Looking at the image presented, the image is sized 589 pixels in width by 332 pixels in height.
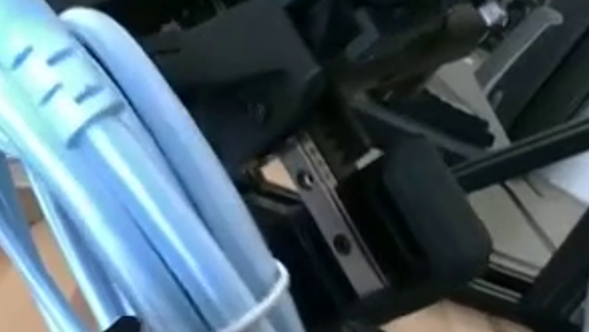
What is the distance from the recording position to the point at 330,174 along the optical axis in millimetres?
176

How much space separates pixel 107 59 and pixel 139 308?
41mm

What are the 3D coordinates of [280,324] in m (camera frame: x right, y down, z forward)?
(-0.002, 0.026, 0.106)

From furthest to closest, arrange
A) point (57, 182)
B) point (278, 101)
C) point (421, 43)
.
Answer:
point (421, 43)
point (278, 101)
point (57, 182)

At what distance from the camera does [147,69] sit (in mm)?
107

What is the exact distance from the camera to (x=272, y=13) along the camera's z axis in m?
0.163

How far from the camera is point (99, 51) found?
0.106m

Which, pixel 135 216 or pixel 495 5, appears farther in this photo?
pixel 495 5

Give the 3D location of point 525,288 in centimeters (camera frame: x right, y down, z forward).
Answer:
(21.6, 11.8, 64.9)

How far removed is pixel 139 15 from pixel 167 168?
83mm

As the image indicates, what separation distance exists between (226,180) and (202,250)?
0.014 meters

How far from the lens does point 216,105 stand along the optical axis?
0.536 ft

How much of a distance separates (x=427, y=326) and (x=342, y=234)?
15.96 inches

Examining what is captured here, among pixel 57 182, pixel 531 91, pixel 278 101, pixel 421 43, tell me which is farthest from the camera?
pixel 531 91

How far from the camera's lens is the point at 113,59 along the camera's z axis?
105 mm

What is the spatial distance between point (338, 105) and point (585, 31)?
9.808 feet

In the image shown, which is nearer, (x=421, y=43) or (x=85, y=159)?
(x=85, y=159)

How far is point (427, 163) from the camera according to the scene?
6.55 inches

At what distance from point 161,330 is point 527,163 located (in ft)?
1.665

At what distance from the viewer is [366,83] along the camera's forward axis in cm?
18.8

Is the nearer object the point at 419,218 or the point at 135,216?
the point at 135,216

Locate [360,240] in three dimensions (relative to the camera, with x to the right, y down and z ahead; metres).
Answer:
(0.017, 0.020, 0.173)

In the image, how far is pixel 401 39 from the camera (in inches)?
7.22
